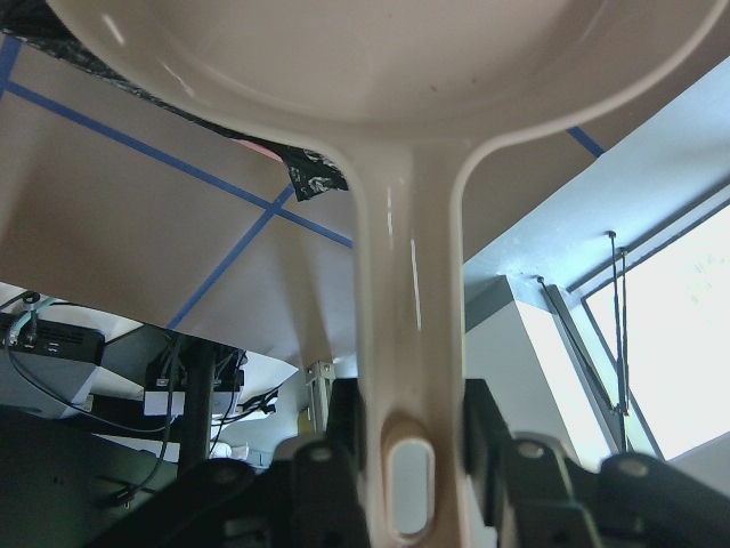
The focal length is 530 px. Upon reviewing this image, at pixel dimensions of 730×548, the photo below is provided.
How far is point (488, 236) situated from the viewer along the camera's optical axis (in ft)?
2.03

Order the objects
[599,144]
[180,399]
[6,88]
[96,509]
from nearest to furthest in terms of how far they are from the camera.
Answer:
[6,88] < [599,144] < [96,509] < [180,399]

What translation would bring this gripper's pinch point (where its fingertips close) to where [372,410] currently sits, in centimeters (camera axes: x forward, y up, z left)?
(-1.0, 0.0, 1.2)

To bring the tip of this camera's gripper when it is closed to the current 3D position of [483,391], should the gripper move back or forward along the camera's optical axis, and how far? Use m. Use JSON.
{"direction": "back", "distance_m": 0.019}

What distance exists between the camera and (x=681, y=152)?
5.677 ft

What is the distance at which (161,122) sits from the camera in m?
0.44

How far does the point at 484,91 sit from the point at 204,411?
0.66 metres

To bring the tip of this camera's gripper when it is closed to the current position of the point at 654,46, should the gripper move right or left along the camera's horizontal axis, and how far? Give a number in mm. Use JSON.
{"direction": "right", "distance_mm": 74}

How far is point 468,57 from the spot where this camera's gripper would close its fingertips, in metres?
0.13

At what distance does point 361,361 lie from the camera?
15.1 cm

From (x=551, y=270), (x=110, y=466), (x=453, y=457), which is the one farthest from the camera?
(x=551, y=270)

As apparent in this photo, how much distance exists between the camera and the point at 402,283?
0.496ft

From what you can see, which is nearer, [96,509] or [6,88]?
[6,88]

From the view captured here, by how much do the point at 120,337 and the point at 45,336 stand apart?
95mm

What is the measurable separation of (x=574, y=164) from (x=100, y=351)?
0.67 m

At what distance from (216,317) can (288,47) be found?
1.644 feet

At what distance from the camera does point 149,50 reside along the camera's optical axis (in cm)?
17.0

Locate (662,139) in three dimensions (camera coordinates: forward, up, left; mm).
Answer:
(1671, 417, -904)

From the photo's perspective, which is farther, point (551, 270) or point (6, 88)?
point (551, 270)

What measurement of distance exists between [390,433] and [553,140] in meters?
0.45

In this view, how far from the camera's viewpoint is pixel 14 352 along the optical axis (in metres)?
0.69

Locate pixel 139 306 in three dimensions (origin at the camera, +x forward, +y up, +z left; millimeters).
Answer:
(615, -39, 270)

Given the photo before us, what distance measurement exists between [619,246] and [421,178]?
2143mm

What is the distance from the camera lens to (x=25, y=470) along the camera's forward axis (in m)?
0.58

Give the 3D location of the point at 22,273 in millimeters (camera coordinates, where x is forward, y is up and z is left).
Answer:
(547, -1, 362)

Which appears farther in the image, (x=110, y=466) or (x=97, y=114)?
(x=110, y=466)

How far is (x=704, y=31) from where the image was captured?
0.15m
